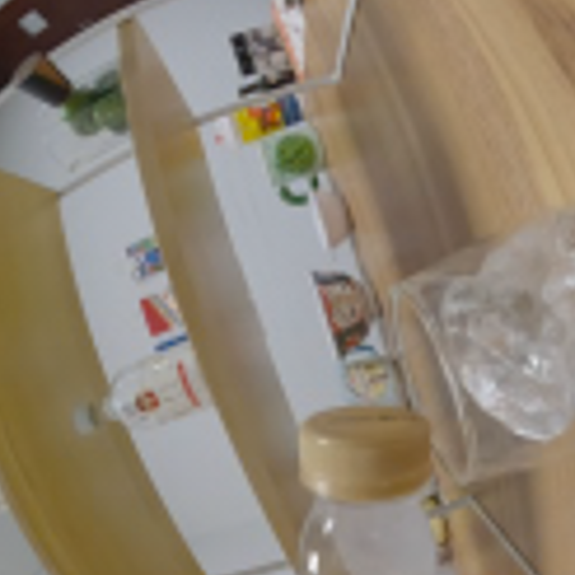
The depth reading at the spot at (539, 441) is 0.08 metres.
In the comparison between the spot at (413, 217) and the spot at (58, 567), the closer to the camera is the spot at (58, 567).
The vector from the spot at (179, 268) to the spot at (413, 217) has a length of 0.21 metres.
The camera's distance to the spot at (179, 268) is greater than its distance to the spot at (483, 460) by 0.10 metres.
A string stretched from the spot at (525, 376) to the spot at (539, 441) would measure 0.02 metres.
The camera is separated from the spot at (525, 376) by 0.08 metres.
